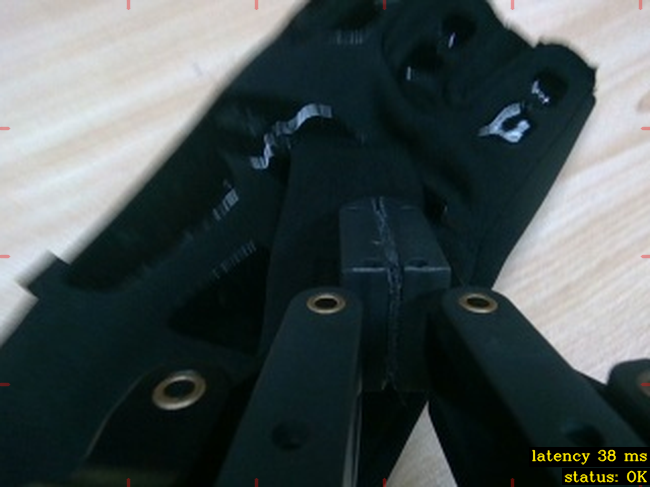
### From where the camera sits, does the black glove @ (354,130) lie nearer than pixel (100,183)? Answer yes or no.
Yes

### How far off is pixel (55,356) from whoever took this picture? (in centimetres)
10.1 cm

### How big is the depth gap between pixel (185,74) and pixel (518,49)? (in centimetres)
2.3 cm

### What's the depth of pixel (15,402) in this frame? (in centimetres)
9.9 cm

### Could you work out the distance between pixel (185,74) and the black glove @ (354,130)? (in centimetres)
7.2 cm

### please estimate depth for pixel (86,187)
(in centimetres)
13.7 cm

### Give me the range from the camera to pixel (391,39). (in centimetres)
12.8 cm

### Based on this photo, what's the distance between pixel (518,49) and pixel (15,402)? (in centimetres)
15.8 cm

